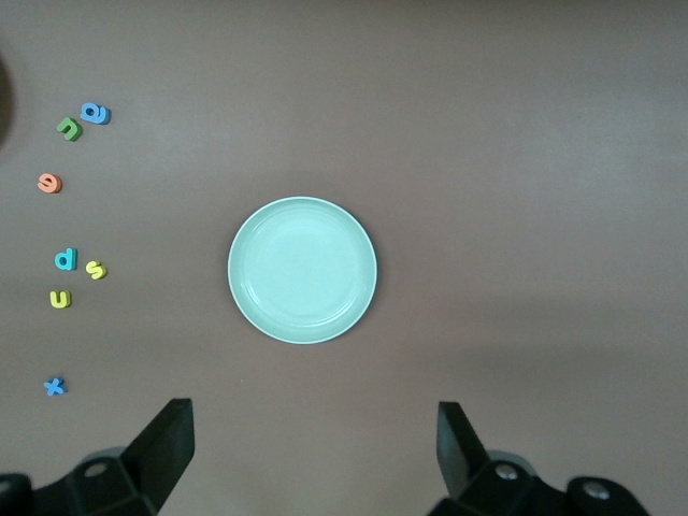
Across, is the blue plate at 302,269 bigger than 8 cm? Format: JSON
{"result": true}

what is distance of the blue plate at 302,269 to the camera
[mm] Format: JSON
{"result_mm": 573}

